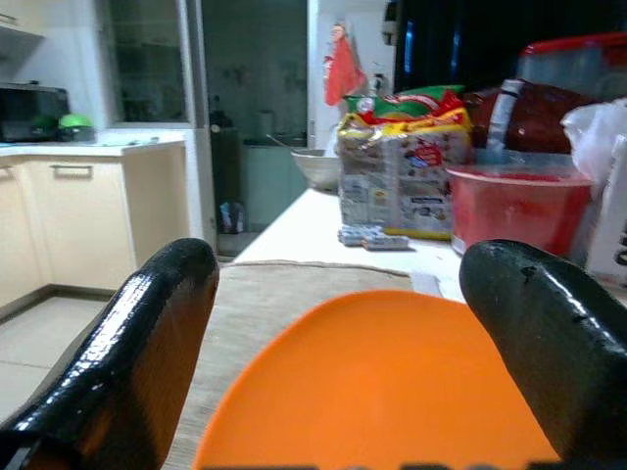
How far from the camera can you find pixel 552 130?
15.91 inches

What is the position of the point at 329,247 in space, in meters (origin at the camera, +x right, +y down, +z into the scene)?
(0.015, 0.017, 0.408)

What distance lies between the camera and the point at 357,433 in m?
0.15

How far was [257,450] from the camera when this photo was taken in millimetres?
141

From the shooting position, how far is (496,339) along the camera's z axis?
3.49 inches

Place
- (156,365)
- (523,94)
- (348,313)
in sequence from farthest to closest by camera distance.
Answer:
(523,94)
(348,313)
(156,365)

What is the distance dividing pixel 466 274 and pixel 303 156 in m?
0.60

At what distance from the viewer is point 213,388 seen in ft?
0.59

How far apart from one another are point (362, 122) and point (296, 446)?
38.7 centimetres

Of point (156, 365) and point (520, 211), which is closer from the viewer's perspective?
point (156, 365)

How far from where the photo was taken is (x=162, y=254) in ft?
0.27

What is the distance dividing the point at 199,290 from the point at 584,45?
1.726 ft

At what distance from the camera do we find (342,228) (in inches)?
17.10

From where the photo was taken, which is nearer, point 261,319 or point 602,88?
point 261,319

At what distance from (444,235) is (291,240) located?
165 mm

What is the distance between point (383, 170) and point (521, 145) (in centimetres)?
15.0

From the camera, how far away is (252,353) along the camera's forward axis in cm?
20.9

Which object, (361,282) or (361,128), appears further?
(361,128)

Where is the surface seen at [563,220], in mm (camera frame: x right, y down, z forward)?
(205, -8, 323)

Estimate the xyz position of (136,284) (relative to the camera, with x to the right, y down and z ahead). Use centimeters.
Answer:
(-3.2, 1.0, 7.1)

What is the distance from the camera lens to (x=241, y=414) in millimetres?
155

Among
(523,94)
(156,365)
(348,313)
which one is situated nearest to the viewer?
(156,365)

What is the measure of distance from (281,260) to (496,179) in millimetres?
193
